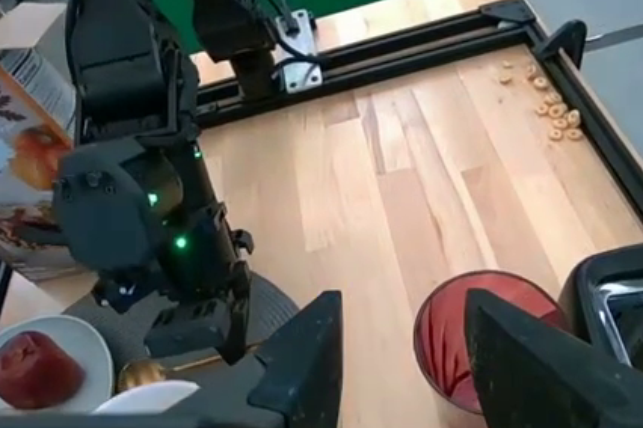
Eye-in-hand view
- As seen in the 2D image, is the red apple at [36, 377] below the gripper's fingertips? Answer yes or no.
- Yes.
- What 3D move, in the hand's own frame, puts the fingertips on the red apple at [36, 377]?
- Left: 29.0 centimetres; down: 21.8 centimetres; forward: 26.3 centimetres.
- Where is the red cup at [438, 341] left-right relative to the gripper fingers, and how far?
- Right: 4.7 centimetres.
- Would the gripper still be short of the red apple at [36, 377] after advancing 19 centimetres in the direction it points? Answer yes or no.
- Yes.
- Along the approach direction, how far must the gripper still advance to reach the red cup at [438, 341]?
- 18.3 centimetres.
